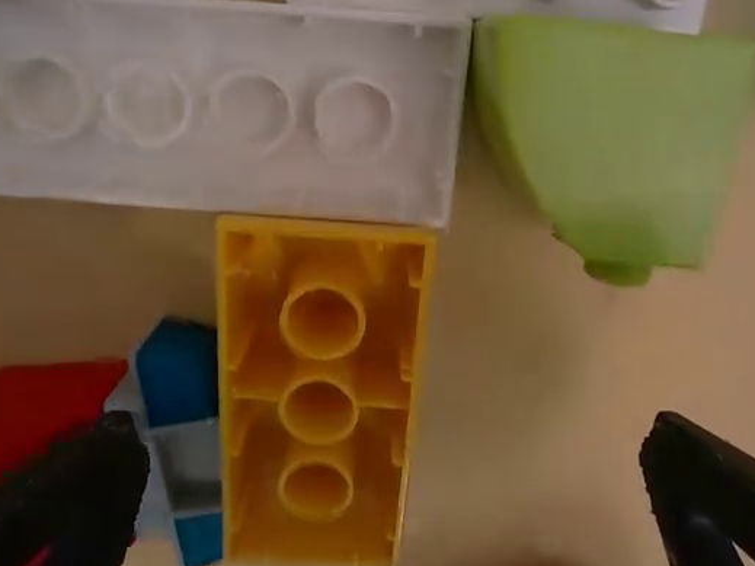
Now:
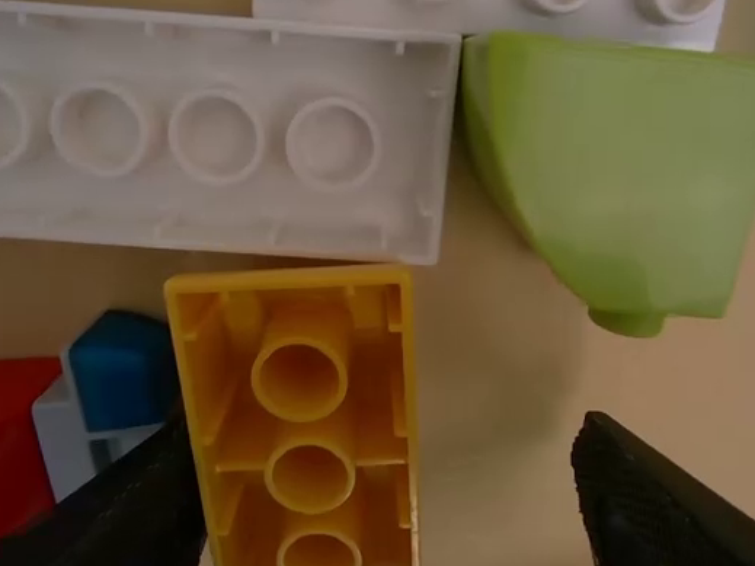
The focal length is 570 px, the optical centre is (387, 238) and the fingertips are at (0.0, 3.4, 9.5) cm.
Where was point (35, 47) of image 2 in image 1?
[91, 29]
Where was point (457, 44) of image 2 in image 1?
[468, 27]
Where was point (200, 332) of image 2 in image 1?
[241, 268]
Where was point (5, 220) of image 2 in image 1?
[64, 186]
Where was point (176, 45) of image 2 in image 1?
[218, 29]
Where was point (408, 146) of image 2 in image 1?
[423, 120]
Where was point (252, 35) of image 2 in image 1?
[286, 20]
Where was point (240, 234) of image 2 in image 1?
[272, 200]
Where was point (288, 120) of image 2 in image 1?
[317, 96]
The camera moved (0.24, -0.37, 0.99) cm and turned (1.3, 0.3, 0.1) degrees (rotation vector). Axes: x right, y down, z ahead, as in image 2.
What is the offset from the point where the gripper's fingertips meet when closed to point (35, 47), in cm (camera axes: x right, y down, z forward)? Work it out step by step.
In image 1: (91, 29)
Lens distortion: small
With the camera's turn undone = (91, 29) rotated by (-1.3, -0.3, -0.1) degrees = (89, 44)
Parallax in x = 89 − 35 = 54 px
Pixels from centre = 89 − 387 = -298 px
Depth = (focal length × move right − pixels from centre × move ahead) ÷ parallax = (570 × 0.24 − (-298) × 0.99) ÷ 54 = (136.8 − (-295.02)) ÷ 54 = 431.82 ÷ 54 = 8.0 cm
Right of the camera = (x − centre x) × depth ÷ focal length = (35 − 387) × 8.0 ÷ 570 = -4.9 cm
Down from the camera = (y − centre y) × depth ÷ focal length = (47 − 238) × 8.0 ÷ 570 = -2.7 cm
From the fingertips = (right, down, depth) − fingertips = (-4.9, -2.7, 8.0) − (0.0, 3.4, 9.5) = (-4.9, -6.1, -1.5) cm
Between the fingers? no
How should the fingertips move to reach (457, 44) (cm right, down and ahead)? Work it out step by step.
In image 1: (468, 27)
Lens distortion: small
With the camera's turn undone = (468, 27) rotated by (-1.3, -0.3, -0.1) degrees = (464, 42)
Parallax in x = 464 − 457 = 7 px, too small to triangulate
Depth ≈ 7.5 cm
Right of the camera = (x − centre x) × depth ÷ focal length = (457 − 387) × 7.5 ÷ 570 = 0.9 cm
Down from the camera = (y − centre y) × depth ÷ focal length = (44 − 238) × 7.5 ÷ 570 = -2.6 cm
From the fingertips = (right, down, depth) − fingertips = (0.9, -2.6, 7.5) − (0.0, 3.4, 9.5) = (0.9, -6.0, -2.0) cm
Between the fingers? no
